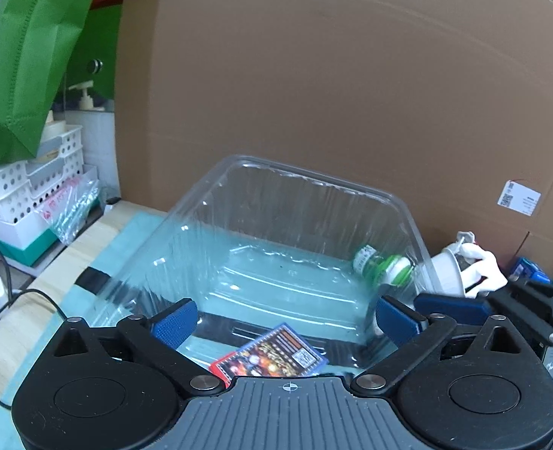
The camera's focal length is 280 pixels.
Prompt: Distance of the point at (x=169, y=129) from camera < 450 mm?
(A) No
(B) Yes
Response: (B) Yes

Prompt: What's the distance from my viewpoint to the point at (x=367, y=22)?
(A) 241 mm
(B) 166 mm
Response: (A) 241 mm

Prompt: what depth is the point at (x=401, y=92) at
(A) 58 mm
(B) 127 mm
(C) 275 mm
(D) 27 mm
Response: (C) 275 mm

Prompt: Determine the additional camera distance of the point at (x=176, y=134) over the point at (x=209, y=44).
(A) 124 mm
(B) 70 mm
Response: (B) 70 mm

